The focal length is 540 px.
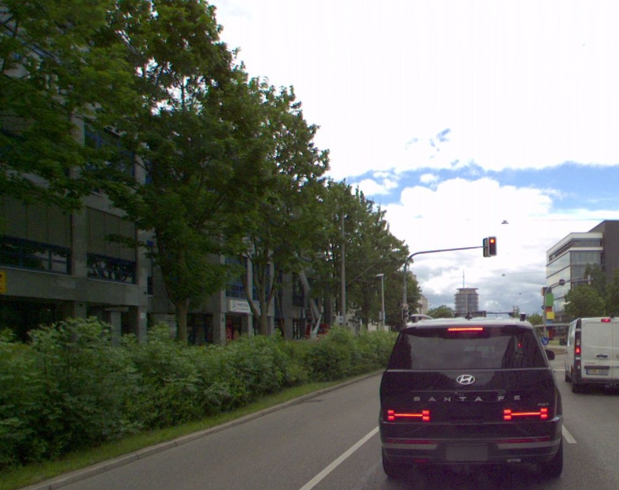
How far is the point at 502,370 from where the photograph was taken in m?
4.59

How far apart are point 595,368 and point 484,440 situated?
29.0ft

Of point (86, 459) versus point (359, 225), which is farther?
point (359, 225)

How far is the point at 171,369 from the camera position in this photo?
11.3 meters

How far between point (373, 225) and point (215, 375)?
1392 inches

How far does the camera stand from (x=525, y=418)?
4.50m

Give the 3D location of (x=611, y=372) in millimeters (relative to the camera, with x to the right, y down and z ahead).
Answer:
(7114, 2908, 11435)

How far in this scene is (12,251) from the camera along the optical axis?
22013 millimetres

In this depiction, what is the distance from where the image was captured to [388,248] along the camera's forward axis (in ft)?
165

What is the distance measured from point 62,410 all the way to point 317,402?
6.80 m

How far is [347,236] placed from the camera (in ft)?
147

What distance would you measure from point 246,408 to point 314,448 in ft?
16.8

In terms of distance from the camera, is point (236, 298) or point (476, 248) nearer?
point (476, 248)

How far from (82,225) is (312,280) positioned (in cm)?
2833

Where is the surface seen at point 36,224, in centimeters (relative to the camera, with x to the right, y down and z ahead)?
(-880, -45, 2298)

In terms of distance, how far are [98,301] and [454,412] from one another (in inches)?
887

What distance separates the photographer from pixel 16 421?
23.7 ft

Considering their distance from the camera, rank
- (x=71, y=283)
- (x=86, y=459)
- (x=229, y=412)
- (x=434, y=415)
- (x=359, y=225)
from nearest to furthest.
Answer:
(x=434, y=415) → (x=86, y=459) → (x=229, y=412) → (x=71, y=283) → (x=359, y=225)

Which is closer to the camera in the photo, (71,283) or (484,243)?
(71,283)

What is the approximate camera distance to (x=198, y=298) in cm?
2279

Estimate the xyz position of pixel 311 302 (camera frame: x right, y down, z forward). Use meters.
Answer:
(0.44, 4.44, 44.78)

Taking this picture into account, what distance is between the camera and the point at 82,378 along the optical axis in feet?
28.3

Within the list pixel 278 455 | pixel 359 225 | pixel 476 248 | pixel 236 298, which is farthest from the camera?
pixel 359 225
